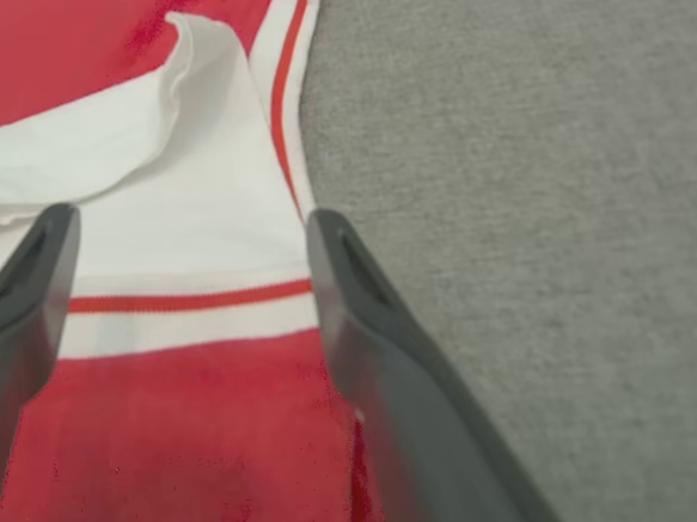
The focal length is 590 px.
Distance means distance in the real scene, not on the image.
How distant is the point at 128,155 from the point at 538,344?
10.7cm

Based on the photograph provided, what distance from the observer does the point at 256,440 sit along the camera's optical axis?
116 millimetres

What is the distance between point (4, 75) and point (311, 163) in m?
0.123

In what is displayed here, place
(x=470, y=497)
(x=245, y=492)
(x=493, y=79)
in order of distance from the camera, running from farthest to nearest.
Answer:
1. (x=493, y=79)
2. (x=245, y=492)
3. (x=470, y=497)

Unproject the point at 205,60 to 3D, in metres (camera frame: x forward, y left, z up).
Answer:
(0.155, 0.039, 0.056)

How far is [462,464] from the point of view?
0.072 metres

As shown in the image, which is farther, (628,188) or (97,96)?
(97,96)

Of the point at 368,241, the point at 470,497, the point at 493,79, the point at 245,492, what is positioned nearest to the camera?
the point at 470,497

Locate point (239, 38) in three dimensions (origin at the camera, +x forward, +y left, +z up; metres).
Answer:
(0.171, 0.032, 0.068)

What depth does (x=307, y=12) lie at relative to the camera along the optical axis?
0.575ft

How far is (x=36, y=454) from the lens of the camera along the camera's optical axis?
0.383 feet

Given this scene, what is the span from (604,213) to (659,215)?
0.034 feet

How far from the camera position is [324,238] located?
0.329 feet

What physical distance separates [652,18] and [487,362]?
0.356 feet

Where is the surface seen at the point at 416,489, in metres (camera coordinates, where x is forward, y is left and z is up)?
(0.071, -0.007, -0.025)

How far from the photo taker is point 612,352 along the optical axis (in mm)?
126

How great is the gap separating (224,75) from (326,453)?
10.4 cm

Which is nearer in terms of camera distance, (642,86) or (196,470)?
(196,470)

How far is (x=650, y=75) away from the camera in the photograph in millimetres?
159

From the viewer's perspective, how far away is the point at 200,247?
0.451ft

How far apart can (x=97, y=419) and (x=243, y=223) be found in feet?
0.183

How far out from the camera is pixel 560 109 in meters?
0.155

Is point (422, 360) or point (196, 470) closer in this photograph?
point (422, 360)
